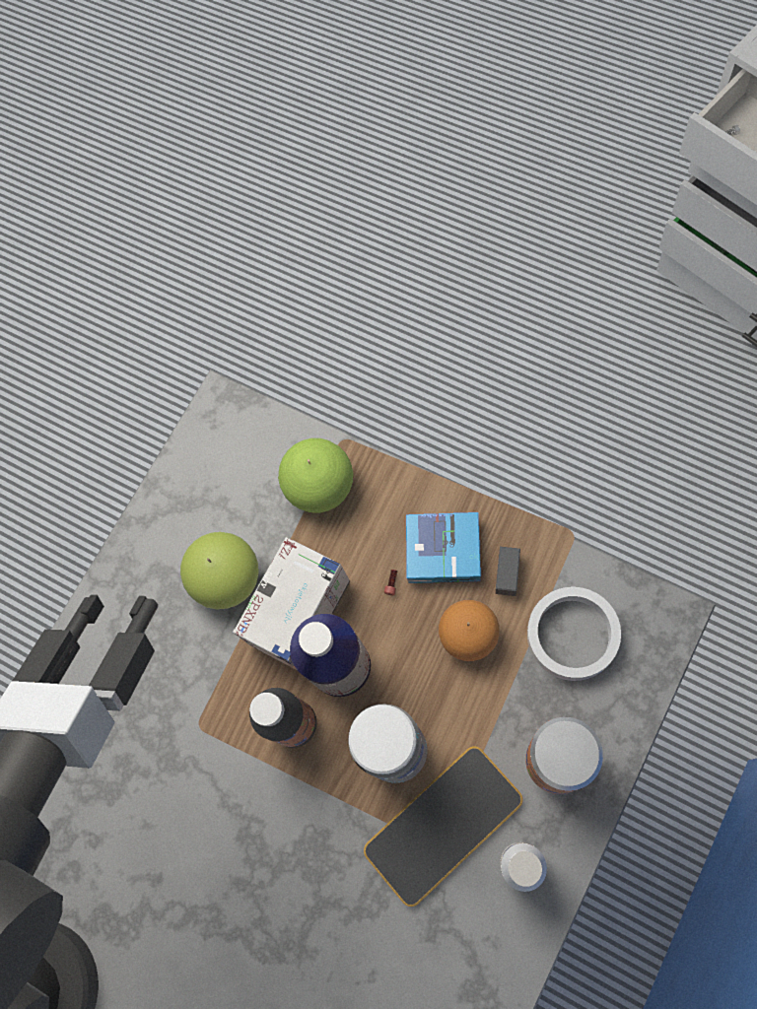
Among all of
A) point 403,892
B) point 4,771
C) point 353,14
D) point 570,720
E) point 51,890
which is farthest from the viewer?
point 353,14

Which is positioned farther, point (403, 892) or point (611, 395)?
point (611, 395)

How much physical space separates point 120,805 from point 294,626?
0.901 ft

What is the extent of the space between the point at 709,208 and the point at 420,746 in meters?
1.301

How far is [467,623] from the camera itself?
3.340ft

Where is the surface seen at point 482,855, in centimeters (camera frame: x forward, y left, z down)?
(101.5, -10.5, 35.5)

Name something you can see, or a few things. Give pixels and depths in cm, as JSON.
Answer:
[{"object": "bottle", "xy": [283, 717], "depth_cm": 95.3}]

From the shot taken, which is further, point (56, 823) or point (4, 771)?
point (56, 823)

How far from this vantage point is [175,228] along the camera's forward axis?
230.9 cm

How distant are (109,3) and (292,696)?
2206 millimetres

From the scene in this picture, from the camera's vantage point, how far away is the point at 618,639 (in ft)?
3.420

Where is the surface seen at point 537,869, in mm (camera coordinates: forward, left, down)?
(907, -144, 330)

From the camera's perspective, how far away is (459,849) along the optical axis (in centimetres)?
101.1

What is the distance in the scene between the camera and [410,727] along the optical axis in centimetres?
91.1

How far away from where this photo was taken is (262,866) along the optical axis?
1.033 metres

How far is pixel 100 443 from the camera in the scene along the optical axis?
2.163 meters

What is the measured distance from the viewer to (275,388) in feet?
7.088

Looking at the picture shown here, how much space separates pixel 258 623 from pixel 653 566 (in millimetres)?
1144
